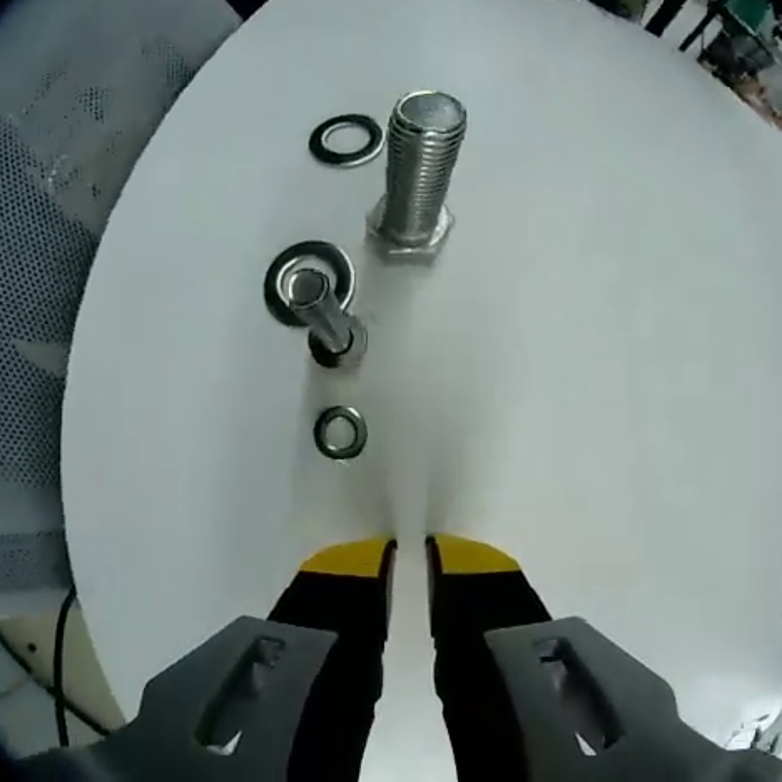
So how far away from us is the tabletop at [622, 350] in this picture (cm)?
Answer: Approximately 13.2 centimeters.
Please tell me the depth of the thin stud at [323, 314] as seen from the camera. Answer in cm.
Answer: Close to 7.5 centimeters.
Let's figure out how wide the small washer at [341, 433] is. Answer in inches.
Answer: About 0.8 inches.
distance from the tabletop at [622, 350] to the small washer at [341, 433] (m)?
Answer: Around 0.123 meters, point to point.
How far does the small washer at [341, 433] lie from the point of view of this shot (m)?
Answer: 0.124 meters or so.
